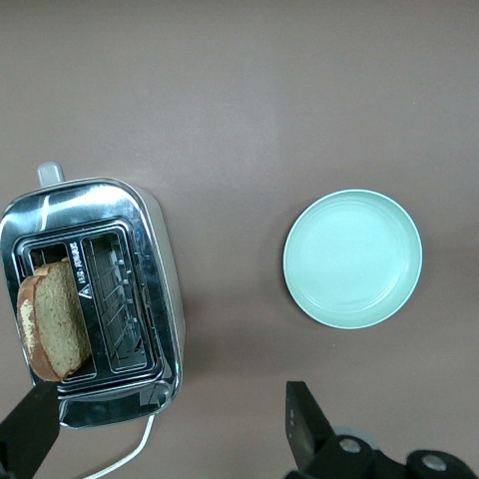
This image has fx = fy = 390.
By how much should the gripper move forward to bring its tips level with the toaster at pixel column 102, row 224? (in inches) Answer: approximately 8.4 inches
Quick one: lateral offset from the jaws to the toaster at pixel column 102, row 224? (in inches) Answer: left 3.2 inches
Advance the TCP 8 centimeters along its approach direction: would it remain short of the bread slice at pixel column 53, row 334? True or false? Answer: true
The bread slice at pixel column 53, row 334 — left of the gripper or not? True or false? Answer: true
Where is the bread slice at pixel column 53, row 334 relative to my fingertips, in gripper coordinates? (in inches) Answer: left 4.8 inches, down 1.5 inches, forward 7.4 inches
